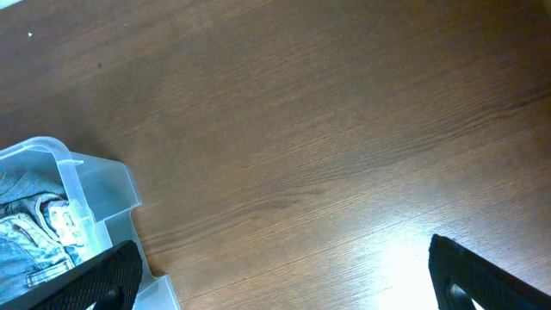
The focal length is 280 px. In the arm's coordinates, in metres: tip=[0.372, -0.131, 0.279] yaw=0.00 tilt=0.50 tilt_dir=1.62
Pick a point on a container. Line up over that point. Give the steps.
Container: pixel (96, 179)
Going straight down, the gripper lands at: (279, 193)
Gap right in the image ≈ -0.194 m
Gap up in the image ≈ 0.020 m
Image right, in the arm's axes = (cos(yaw), sin(yaw)) = (cos(0.00), sin(0.00)) = (1.000, 0.000)
Image up, in the arm's axes = (-sin(yaw), cos(yaw)) = (0.000, 1.000)
Move = gap right × image right + gap up × image up = -0.194 × (1.000, 0.000) + 0.020 × (0.000, 1.000) = (-0.194, 0.020) m
Target = tip + move = (0.372, -0.131) + (-0.194, 0.020) = (0.178, -0.111) m
Length of the move = √((-0.194)² + 0.020²) = 0.195 m
Lined up already (within 0.02 m)? 0.195 ≥ 0.02, so no
